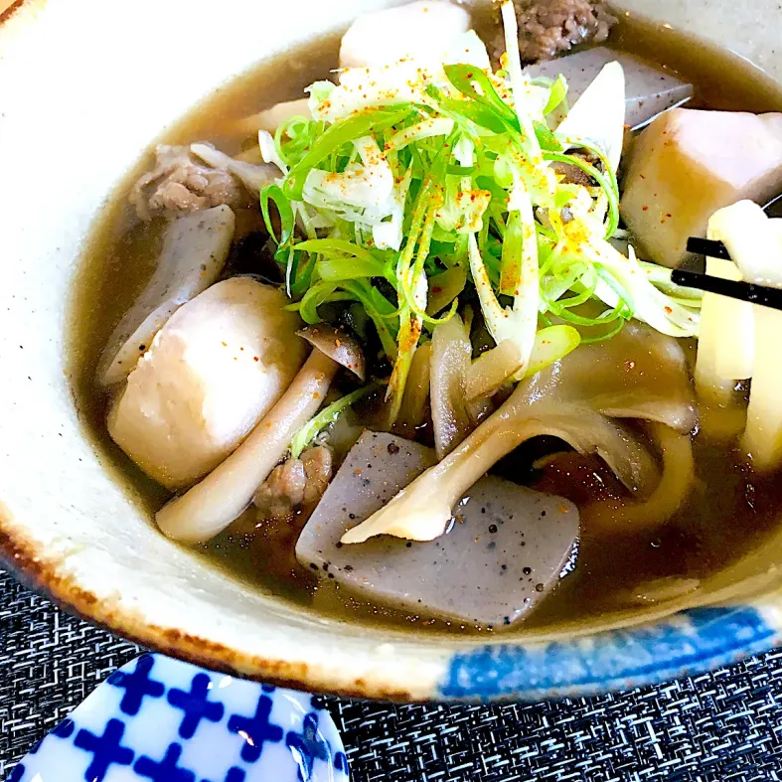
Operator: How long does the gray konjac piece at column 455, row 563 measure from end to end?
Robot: Around 1.7 inches.
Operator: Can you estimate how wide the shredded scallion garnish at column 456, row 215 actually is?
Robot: Around 3.1 inches.
